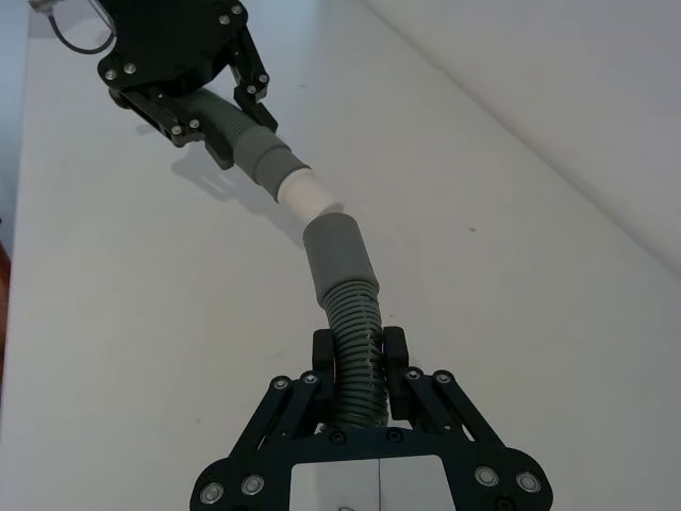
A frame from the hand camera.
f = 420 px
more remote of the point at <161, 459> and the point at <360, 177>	The point at <360, 177>.
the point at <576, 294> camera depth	29.3 cm.
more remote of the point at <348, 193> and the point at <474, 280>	The point at <348, 193>.
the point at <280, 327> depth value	28.3 cm.
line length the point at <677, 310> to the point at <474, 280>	13.6 cm.
